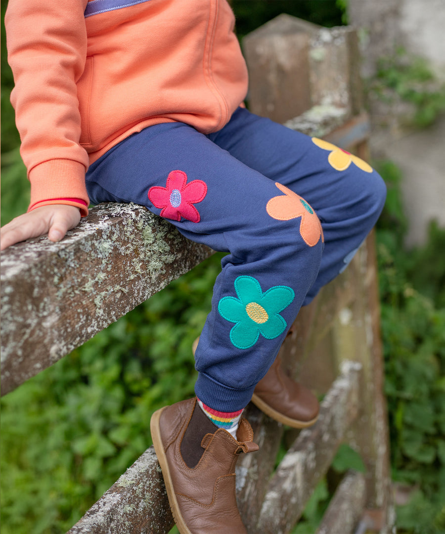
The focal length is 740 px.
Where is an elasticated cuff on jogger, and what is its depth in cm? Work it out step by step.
Position in the image: (221, 394)
Endpoints: (194, 386), (249, 402)
Size in the image = sqrt((249 - 194)**2 + (402 - 386)**2) = 57 px
True size ~ 6.4 cm
Distance = focal length * true size / size in the image = 740 * 6.4 / 57 = 83.1 cm
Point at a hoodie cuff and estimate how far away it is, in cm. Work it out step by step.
Position in the image: (59, 185)
Endpoints: (29, 180), (86, 189)
Size in the image = sqrt((86 - 29)**2 + (189 - 180)**2) = 58 px
True size ~ 6.0 cm
Distance = focal length * true size / size in the image = 740 * 6.0 / 58 = 76.6 cm
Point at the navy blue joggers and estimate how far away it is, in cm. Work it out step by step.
Position in the image: (249, 221)
Endpoints: (214, 133), (274, 358)
Size in the image = sqrt((274 - 214)**2 + (358 - 133)**2) = 233 px
True size ~ 26.0 cm
Distance = focal length * true size / size in the image = 740 * 26.0 / 233 = 82.6 cm
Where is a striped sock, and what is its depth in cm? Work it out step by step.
Position in the image: (223, 418)
Endpoints: (198, 403), (237, 425)
Size in the image = sqrt((237 - 198)**2 + (425 - 403)**2) = 45 px
True size ~ 5.3 cm
Distance = focal length * true size / size in the image = 740 * 5.3 / 45 = 87.2 cm
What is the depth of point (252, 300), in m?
0.803
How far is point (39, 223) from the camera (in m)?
0.729
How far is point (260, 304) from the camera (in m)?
0.803
